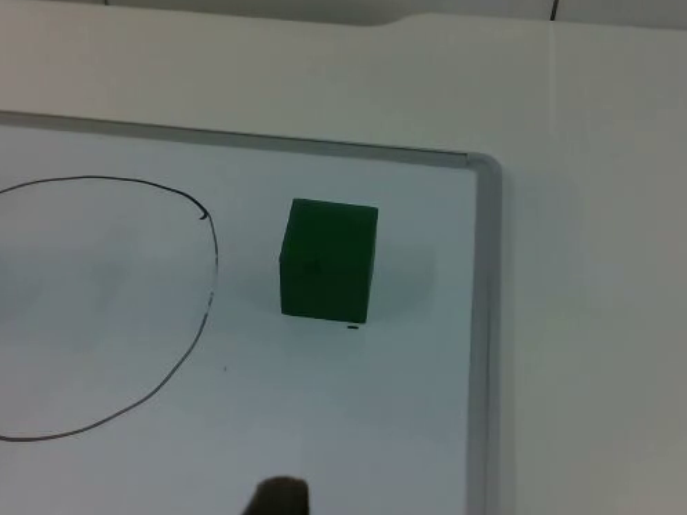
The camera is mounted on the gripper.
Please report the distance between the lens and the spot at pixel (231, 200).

55.3 centimetres.

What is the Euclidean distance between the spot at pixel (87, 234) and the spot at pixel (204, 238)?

7.3 centimetres or so.

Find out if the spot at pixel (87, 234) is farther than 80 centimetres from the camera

nope

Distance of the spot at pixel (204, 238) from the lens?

The camera is 52.8 centimetres from the spot at pixel (204, 238).

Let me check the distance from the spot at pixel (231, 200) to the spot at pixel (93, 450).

Estimated: 19.6 centimetres.

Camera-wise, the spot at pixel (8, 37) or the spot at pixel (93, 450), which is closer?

the spot at pixel (93, 450)

